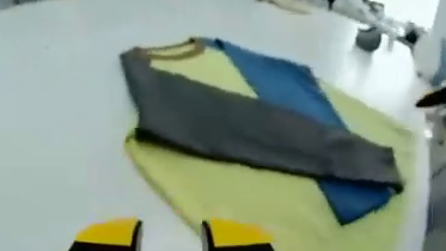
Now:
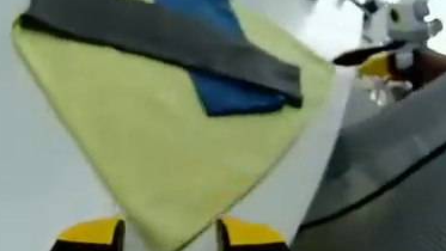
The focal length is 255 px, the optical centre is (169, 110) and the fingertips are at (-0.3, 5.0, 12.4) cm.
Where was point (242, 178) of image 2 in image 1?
out of view
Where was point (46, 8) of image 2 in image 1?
[158, 118]
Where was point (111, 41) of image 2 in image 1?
[239, 156]
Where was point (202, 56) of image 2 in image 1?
[324, 162]
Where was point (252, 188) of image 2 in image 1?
out of view
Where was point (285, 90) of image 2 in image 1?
[391, 180]
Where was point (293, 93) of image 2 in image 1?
[397, 182]
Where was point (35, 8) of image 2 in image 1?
[147, 119]
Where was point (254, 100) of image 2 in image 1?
[370, 200]
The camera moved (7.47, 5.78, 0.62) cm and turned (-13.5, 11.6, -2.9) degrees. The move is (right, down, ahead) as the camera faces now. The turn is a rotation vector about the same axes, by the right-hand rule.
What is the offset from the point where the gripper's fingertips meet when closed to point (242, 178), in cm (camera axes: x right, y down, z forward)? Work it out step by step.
Match in image 1: out of view, so can't triangulate
Depth ≈ 17.2 cm
Right of the camera ≈ 5.2 cm
Down from the camera ≈ 4.9 cm
From the fingertips = (right, down, depth) - fingertips = (5.2, 4.9, 17.2) - (-0.3, 5.0, 12.4) = (5.5, -0.1, 4.8) cm
If I closed now, would that point be between the fingertips? no
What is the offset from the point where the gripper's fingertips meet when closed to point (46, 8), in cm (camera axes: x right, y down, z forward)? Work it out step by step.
Match in image 1: (158, 118)
Lens distortion: too large to triangulate
Depth ≈ 24.6 cm
Right of the camera ≈ -14.0 cm
Down from the camera ≈ -11.4 cm
From the fingertips = (right, down, depth) - fingertips = (-14.0, -11.4, 24.6) - (-0.3, 5.0, 12.4) = (-13.7, -16.4, 12.2) cm
If I closed now, would that point be between the fingertips? no
